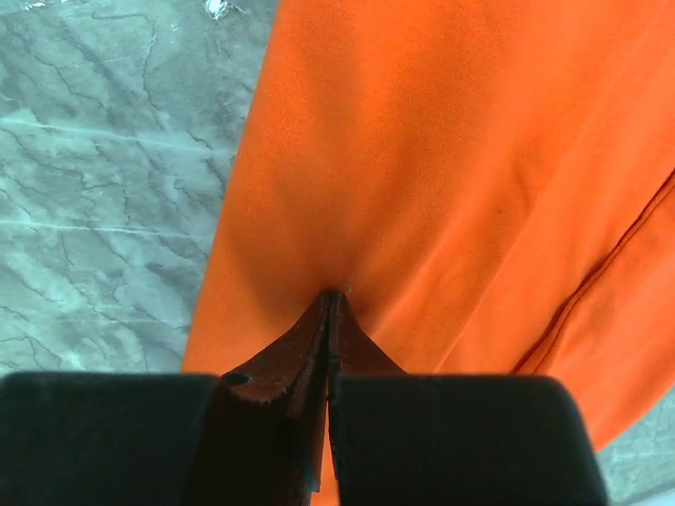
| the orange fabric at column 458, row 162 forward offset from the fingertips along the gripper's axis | 2cm |
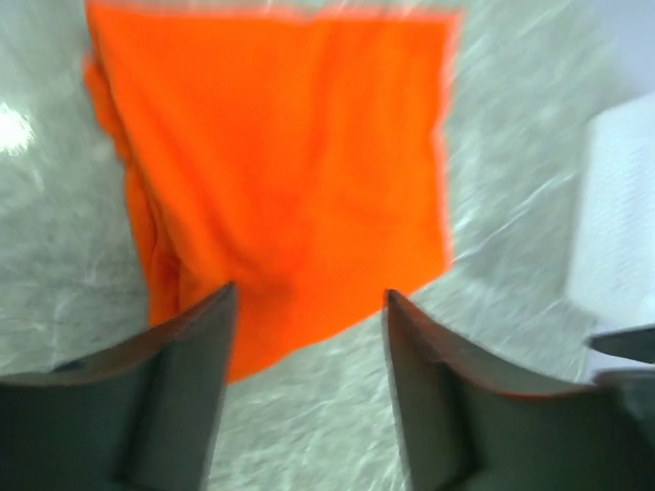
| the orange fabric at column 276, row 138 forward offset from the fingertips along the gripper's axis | 11cm |
